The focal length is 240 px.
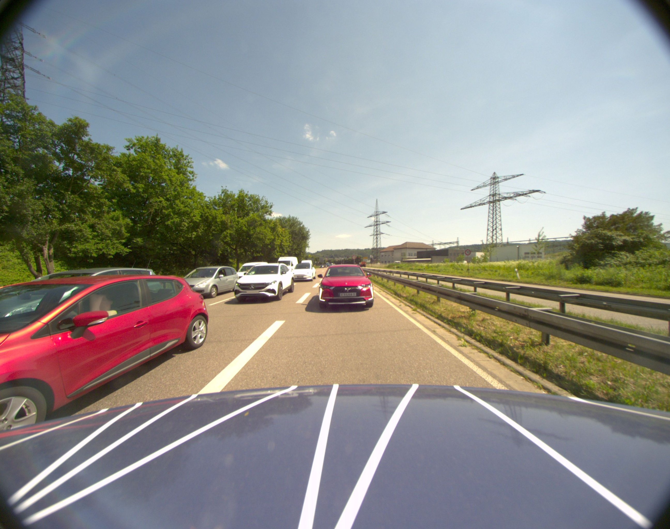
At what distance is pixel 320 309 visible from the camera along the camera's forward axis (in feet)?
25.6

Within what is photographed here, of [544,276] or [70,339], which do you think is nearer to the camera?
[70,339]

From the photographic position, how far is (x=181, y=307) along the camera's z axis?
412cm

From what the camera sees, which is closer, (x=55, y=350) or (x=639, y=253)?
(x=55, y=350)

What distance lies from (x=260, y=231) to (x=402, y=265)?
150 feet

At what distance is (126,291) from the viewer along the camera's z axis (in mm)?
3255

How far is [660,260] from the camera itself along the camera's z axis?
17.7m

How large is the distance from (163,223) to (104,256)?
5.91 m

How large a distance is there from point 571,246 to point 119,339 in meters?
38.0

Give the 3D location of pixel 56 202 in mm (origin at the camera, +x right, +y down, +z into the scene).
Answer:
(-12363, -2834, 10396)

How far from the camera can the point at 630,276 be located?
1643 centimetres

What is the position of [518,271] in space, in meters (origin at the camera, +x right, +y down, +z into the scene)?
(18.67, 0.48, 24.05)

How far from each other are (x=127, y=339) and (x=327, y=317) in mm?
4980

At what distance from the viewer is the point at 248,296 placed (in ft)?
30.1

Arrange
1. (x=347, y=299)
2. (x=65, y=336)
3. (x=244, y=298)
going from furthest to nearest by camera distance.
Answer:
(x=244, y=298)
(x=347, y=299)
(x=65, y=336)

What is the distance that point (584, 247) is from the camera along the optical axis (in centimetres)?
2305

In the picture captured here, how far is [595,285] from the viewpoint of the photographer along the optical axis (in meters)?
15.3

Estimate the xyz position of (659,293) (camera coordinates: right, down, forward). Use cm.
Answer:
(1623, 133, 1184)

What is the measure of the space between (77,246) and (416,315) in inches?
986

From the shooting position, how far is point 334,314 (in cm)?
771

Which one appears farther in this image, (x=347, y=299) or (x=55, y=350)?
(x=347, y=299)

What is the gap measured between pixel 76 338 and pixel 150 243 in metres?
26.3

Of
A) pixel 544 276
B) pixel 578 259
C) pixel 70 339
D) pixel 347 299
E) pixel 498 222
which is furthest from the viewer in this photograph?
pixel 498 222
